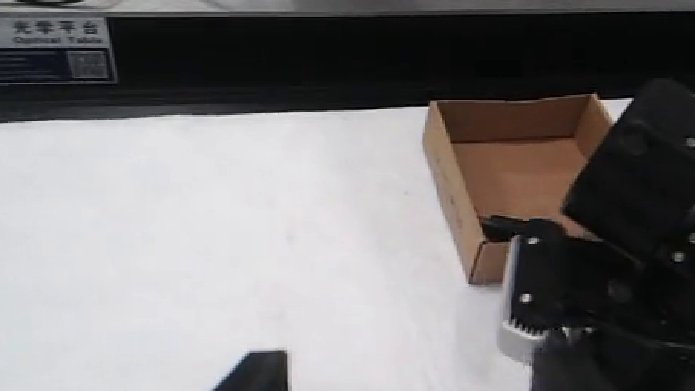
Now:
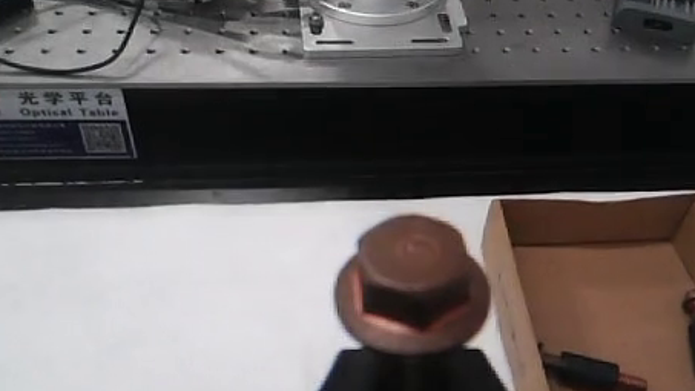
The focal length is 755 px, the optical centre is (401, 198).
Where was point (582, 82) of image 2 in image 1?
[496, 11]
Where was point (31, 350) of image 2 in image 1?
[53, 229]
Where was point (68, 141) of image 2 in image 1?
[56, 68]
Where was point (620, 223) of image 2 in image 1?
[531, 120]
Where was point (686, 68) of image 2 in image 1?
[579, 0]
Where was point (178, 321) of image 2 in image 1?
[175, 205]
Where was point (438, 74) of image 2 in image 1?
[378, 5]
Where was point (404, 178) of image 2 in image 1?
[352, 96]
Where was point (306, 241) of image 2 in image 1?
[275, 143]
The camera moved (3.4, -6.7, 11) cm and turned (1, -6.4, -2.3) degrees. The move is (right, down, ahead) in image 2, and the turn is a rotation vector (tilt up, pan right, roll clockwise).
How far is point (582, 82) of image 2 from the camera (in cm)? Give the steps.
In image 1: (496, 11)
Lens distortion: small
Corrected for the turn = (496, 11) rotated by (-1, 6.4, 2.3) degrees = (590, 27)
Disparity in y = 27 − 82 = -55 px
Pixels from centre = 27 − 198 = -171 px
Depth = (focal length × move down − pixels from centre × move ahead) ÷ disparity = (755 × (-6.7) − (-171) × 11) ÷ (-55) = (-5058.5 − (-1881)) ÷ (-55) = -3177.5 ÷ (-55) = 57.8 cm
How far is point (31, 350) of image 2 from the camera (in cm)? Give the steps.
In image 1: (53, 229)
Lens distortion: small
Corrected for the turn = (53, 229) rotated by (-1, 6.4, 2.3) degrees = (149, 229)
Disparity in y = 229 − 350 = -121 px
Pixels from centre = 229 − 198 = 31 px
Depth = (focal length × move down − pixels from centre × move ahead) ÷ disparity = (755 × (-6.7) − 31 × 11) ÷ (-121) = (-5058.5 − 341) ÷ (-121) = -5399.5 ÷ (-121) = 44.6 cm
